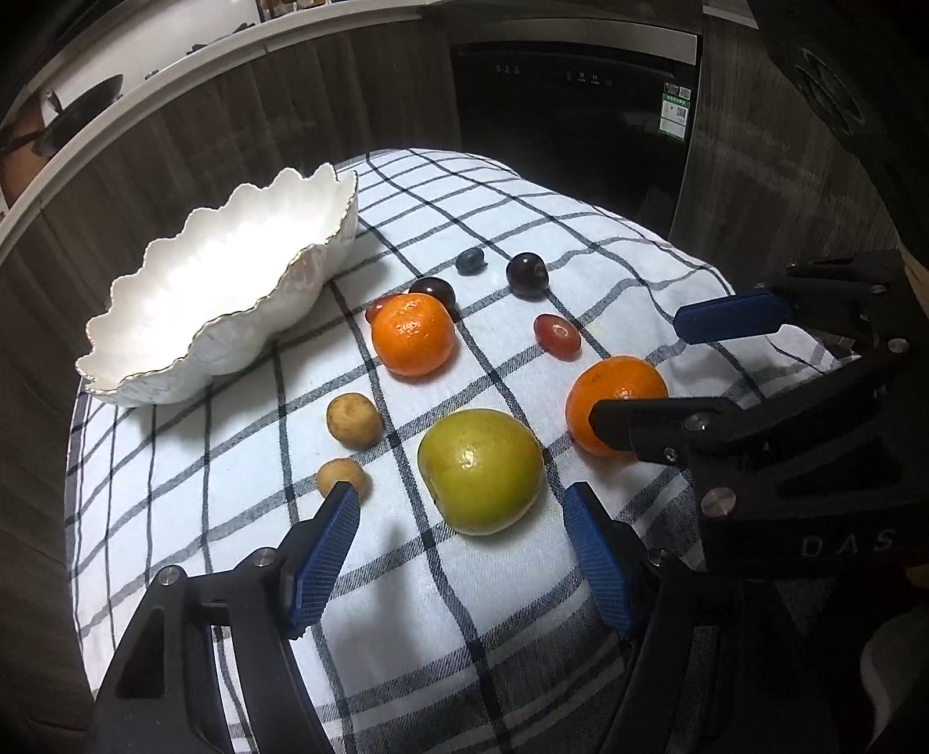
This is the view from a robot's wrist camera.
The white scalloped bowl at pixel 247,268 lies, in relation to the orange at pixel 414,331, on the left side of it in the image.
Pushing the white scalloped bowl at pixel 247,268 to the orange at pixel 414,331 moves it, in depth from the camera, closer
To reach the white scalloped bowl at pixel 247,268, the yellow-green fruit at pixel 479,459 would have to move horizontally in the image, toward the left.
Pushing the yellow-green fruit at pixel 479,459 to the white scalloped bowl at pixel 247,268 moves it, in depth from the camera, farther
